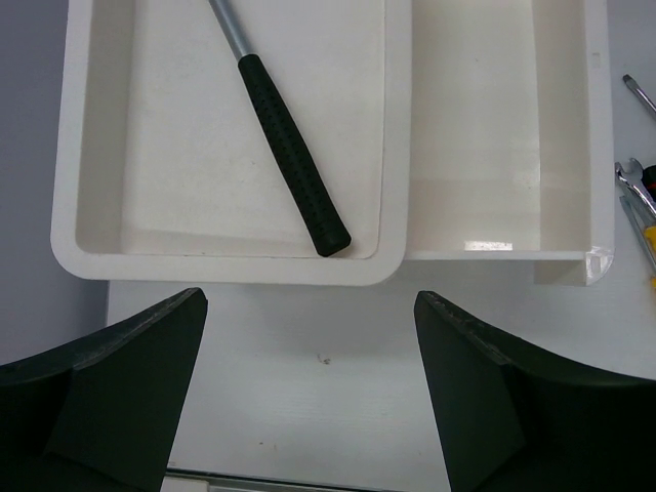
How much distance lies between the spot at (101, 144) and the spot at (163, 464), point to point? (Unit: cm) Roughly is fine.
20

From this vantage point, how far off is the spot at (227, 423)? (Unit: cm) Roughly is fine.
48

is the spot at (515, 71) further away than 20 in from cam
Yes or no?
No.

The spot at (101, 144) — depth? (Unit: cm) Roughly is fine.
24

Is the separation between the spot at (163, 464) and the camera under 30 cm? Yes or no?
Yes.

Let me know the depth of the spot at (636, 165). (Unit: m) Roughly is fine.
0.43

